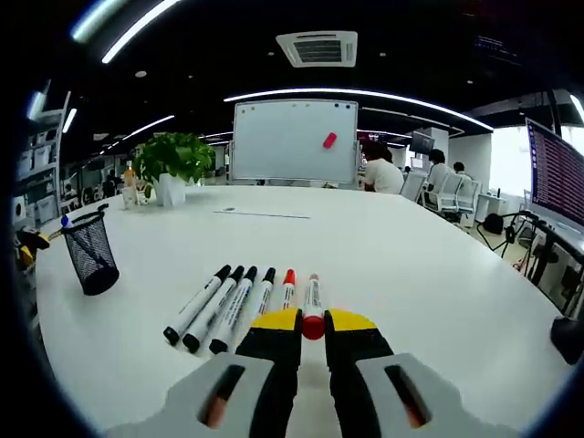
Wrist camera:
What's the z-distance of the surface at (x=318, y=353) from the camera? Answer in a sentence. Its depth is about 12.8 cm.
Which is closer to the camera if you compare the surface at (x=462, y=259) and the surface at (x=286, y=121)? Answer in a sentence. That would be the surface at (x=462, y=259).
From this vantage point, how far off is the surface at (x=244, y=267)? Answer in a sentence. The surface at (x=244, y=267) sits about 23.9 cm away.
